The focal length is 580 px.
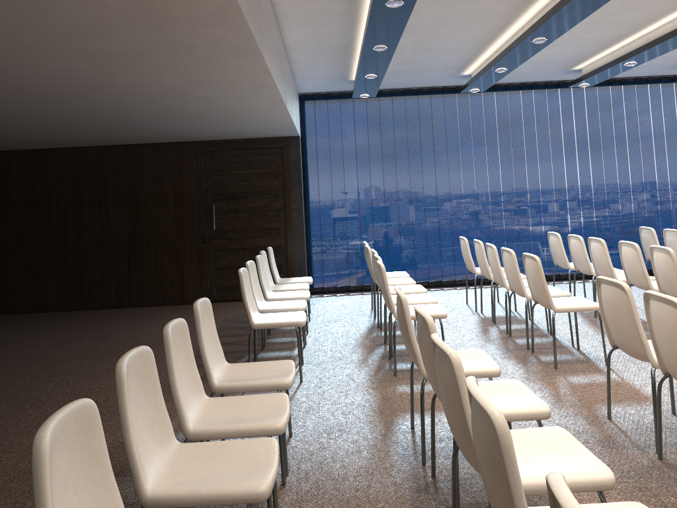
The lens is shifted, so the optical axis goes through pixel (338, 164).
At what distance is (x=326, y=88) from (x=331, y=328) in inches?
150

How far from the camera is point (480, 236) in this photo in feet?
29.6

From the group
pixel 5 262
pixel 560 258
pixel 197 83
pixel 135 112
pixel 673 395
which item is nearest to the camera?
pixel 673 395

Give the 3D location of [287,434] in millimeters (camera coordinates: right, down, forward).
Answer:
(-317, 1671, 3582)

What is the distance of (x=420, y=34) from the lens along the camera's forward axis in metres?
6.17

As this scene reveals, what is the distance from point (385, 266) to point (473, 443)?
7137 millimetres

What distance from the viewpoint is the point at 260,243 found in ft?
28.8

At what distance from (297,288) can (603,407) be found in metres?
3.54

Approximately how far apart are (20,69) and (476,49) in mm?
4886

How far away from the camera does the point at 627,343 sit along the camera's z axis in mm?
3279

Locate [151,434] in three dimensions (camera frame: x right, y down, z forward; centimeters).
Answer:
(-72, 104, 223)

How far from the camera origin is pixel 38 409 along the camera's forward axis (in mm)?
4295

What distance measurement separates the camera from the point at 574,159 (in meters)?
9.17

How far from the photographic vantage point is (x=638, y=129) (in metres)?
9.21

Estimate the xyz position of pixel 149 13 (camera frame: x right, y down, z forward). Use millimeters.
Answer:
(-999, -796, 3056)

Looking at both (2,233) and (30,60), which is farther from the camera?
(2,233)

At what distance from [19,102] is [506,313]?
5053 mm

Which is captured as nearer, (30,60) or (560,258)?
(30,60)

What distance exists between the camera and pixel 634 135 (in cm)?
919

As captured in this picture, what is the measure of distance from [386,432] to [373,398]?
619mm

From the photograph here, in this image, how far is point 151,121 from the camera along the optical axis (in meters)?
6.71

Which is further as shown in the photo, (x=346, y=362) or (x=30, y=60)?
(x=346, y=362)

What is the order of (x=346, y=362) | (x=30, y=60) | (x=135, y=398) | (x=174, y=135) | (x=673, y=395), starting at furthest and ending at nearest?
1. (x=174, y=135)
2. (x=346, y=362)
3. (x=30, y=60)
4. (x=673, y=395)
5. (x=135, y=398)
